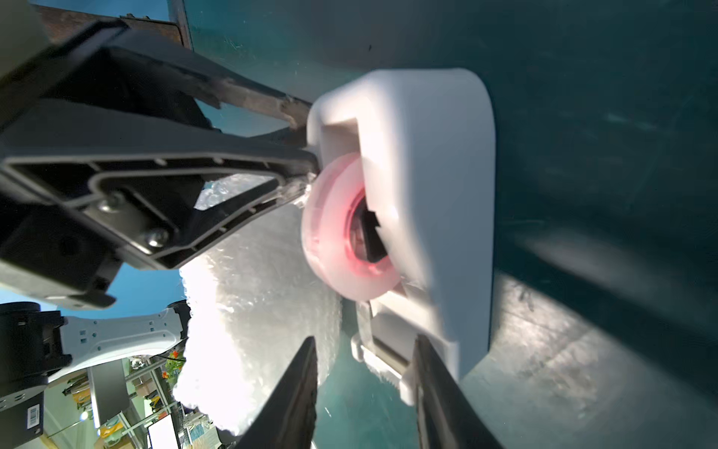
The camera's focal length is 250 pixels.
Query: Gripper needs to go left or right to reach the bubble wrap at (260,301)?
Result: left
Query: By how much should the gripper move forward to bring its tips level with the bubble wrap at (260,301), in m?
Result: 0.05
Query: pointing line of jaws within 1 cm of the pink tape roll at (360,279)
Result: Nope
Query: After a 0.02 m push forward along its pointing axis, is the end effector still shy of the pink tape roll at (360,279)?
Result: Nope
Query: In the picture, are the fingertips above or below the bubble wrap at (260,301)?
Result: Below
